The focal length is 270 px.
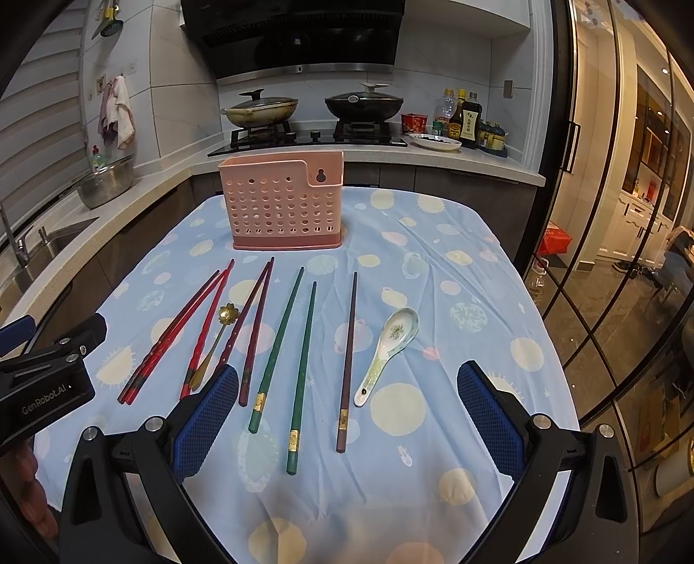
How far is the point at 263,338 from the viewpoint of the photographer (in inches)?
11.40

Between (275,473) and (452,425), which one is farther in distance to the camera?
(452,425)

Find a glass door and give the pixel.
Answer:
(628, 260)

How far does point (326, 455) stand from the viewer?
0.639 feet

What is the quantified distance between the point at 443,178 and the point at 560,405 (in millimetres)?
812

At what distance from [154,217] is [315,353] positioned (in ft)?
2.406

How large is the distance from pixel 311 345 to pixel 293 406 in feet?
0.242

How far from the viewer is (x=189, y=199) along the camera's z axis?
32.98 inches

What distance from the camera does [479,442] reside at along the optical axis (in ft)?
0.643

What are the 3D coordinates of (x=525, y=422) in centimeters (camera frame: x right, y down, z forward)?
(5.7, 4.2, 6.5)

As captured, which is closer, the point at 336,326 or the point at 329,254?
the point at 336,326

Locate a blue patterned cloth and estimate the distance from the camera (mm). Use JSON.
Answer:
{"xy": [455, 281], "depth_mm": 373}

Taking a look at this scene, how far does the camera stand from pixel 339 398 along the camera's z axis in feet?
0.780

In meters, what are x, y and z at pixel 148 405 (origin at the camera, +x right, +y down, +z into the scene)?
(-0.212, 0.121, 0.209)

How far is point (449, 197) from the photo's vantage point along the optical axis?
2.875 feet

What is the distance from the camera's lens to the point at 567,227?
1.627 meters

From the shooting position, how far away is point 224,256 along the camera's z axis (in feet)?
1.352

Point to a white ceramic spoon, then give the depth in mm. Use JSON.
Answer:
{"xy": [388, 351], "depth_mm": 280}

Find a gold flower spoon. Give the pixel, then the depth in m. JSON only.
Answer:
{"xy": [217, 339], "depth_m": 0.285}

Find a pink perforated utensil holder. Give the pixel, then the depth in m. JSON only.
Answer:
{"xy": [284, 201], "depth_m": 0.375}

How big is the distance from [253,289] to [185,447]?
0.302 m

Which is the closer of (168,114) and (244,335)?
(244,335)
